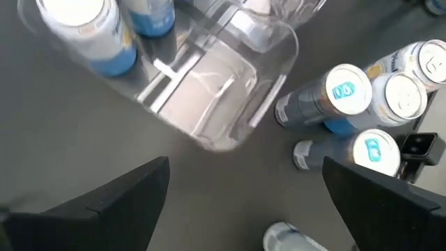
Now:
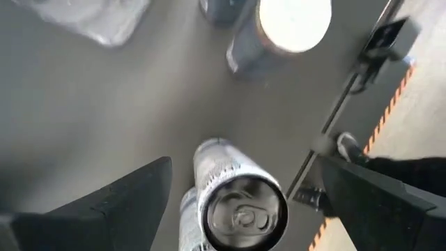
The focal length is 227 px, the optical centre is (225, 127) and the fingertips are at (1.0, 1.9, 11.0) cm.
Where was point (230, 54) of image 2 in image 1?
[302, 154]
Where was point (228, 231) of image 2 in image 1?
out of view
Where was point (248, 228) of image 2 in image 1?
out of view
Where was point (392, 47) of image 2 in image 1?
[427, 155]
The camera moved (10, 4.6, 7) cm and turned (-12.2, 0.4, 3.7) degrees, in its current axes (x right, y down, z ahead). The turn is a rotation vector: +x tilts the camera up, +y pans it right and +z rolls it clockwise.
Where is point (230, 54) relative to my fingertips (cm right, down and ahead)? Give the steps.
In image 1: (302, 154)
Lens distortion: small
With the camera's turn undone = (302, 154) rotated by (12.2, -0.4, -3.7) degrees = (300, 101)
Parallax in x = 300 - 230 = 70 px
Pixels from centre = 300 - 225 = 75 px
Depth = (focal length * move right - pixels from centre * move ahead) / parallax = (227 * 10 - 75 * 7) / 70 = (2270 - 525) / 70 = 1745 / 70 = 24.9 cm
Right of the camera = (x - centre x) * depth / focal length = (230 - 225) * 24.9 / 227 = 0.5 cm
Down from the camera = (y - centre y) * depth / focal length = (54 - 127) * 24.9 / 227 = -8.0 cm
Offset = (right, down, depth) - fingertips = (0.5, -8.0, 24.9) - (1.0, 1.9, 11.0) = (-0.5, -9.9, 13.9) cm
If I closed now, would that point be between the fingertips? no
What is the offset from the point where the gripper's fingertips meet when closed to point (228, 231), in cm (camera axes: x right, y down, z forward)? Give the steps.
In image 1: out of view, so can't triangulate
Depth by eye: about 12.1 cm
Right of the camera = (x - centre x) * depth / focal length = (228 - 225) * 12.1 / 227 = 0.2 cm
Down from the camera = (y - centre y) * depth / focal length = (231 - 127) * 12.1 / 227 = 5.5 cm
Offset = (right, down, depth) - fingertips = (0.2, 5.5, 12.1) - (1.0, 1.9, 11.0) = (-0.8, 3.6, 1.1) cm
If I closed now, would that point be between the fingertips? no
